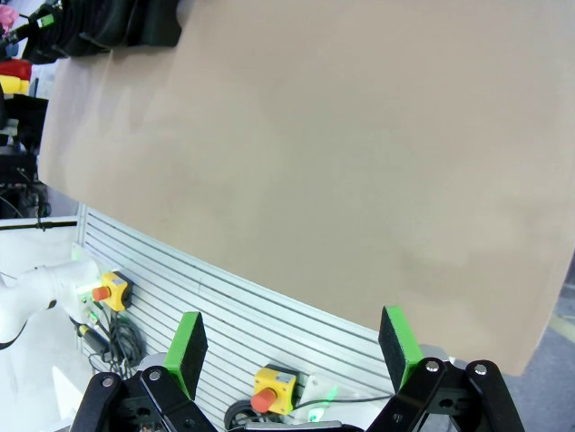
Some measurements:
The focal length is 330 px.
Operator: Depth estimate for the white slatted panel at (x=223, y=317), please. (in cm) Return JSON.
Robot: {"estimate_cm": 67.6}
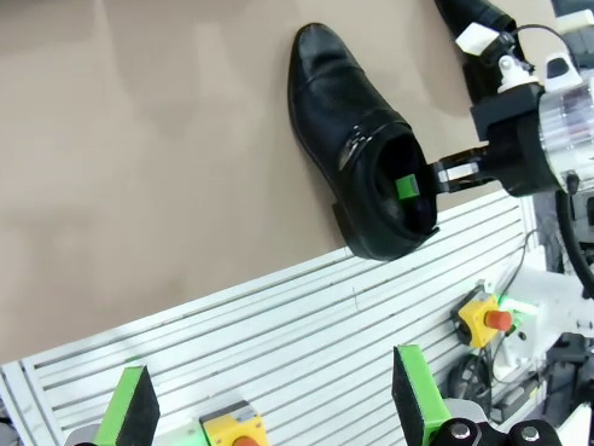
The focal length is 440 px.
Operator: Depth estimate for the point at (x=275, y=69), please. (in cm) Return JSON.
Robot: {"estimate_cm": 46.0}
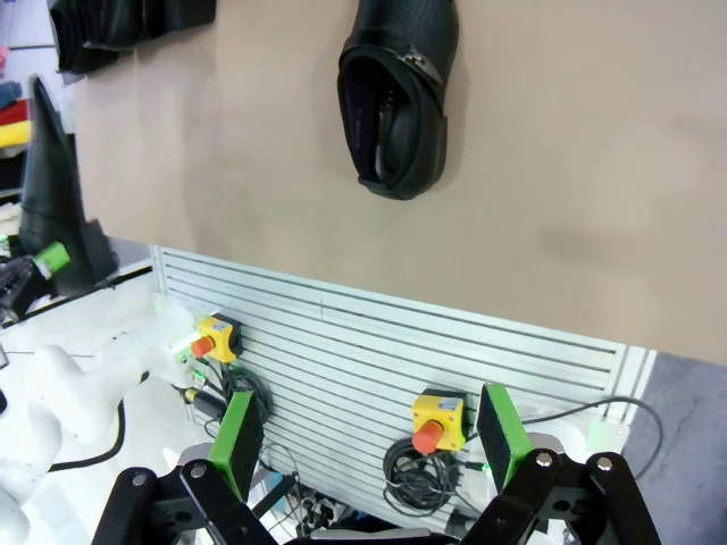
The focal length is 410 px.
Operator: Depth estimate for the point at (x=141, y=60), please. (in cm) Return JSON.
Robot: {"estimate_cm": 56.2}
